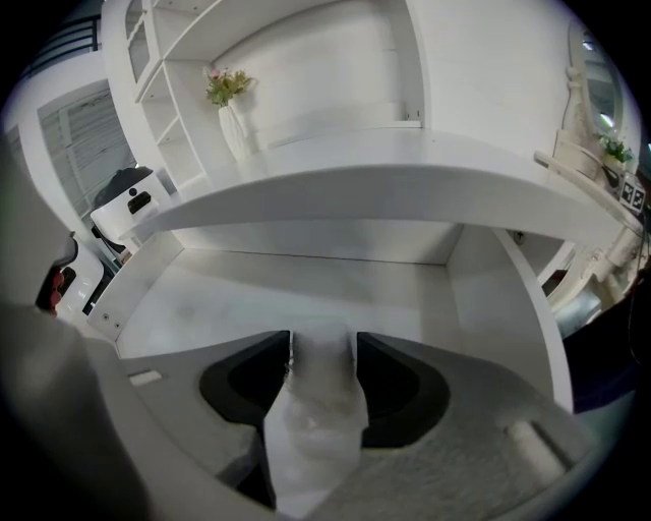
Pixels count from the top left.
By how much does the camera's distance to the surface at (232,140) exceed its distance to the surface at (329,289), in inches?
11.2 inches

